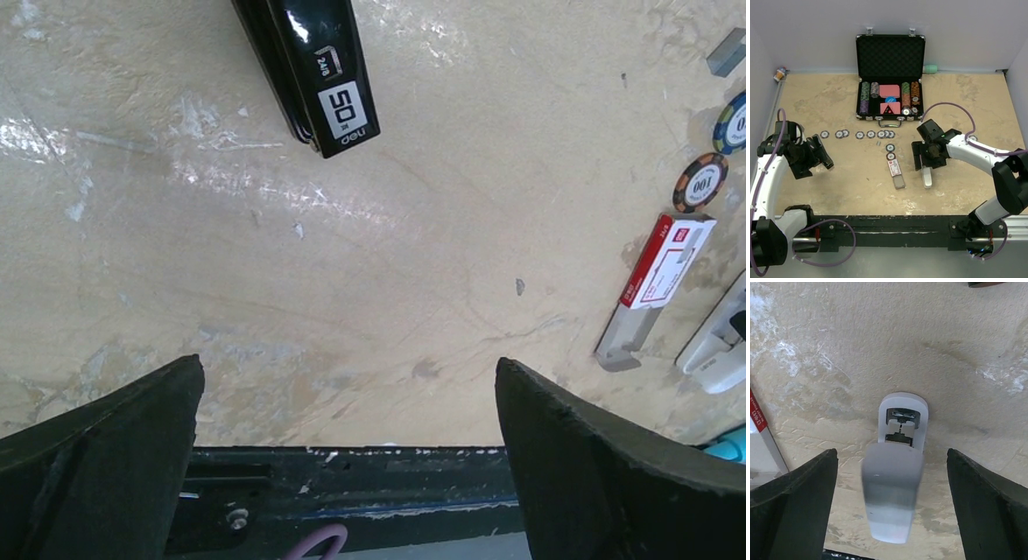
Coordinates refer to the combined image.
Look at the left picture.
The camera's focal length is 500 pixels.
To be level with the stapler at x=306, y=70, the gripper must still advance 0.071 meters.
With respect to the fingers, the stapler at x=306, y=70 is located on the left.
